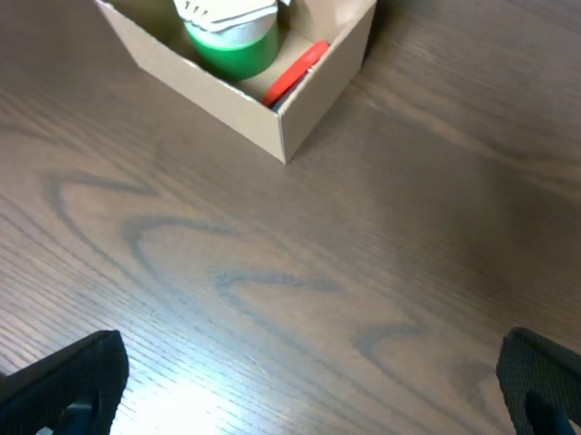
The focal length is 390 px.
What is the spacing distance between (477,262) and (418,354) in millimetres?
102

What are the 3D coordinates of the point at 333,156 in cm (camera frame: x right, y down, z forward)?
(4.3, -6.0, 38.7)

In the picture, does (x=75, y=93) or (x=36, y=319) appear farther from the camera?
(x=75, y=93)

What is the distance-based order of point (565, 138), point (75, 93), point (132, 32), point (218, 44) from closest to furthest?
point (132, 32) < point (218, 44) < point (565, 138) < point (75, 93)

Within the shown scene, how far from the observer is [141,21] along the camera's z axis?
37.9 centimetres

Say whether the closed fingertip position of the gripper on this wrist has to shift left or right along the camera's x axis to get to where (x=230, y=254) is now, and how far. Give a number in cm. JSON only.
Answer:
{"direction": "left", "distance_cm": 5.9}

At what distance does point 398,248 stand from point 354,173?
8.4cm

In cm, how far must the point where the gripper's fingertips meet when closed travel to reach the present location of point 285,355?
26.5

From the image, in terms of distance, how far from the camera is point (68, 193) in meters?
0.39

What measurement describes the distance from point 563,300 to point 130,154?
435 mm

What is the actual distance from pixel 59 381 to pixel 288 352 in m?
0.29

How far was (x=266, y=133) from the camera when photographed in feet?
1.11

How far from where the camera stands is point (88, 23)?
43.3 cm

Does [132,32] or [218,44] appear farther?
[218,44]

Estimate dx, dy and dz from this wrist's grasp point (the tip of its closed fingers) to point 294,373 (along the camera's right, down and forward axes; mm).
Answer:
(0, 102, 246)

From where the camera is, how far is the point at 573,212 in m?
0.36

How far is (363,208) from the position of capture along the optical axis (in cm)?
37.4

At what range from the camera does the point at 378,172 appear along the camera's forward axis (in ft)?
1.25

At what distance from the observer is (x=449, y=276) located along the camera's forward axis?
356 mm

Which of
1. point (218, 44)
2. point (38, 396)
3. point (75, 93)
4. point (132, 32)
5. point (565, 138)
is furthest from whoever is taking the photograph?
point (75, 93)

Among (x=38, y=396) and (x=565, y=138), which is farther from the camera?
(x=565, y=138)

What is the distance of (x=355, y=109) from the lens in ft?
1.31

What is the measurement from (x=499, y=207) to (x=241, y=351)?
0.909 feet

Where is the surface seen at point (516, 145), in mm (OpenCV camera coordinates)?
(229, -73, 384)

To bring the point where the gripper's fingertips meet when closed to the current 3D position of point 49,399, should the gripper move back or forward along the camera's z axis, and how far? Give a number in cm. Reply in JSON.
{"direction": "back", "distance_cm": 2.3}

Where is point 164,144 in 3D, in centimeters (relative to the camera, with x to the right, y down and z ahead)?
(-12.5, -7.3, 39.6)

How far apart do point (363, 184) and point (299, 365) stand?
17.8 cm
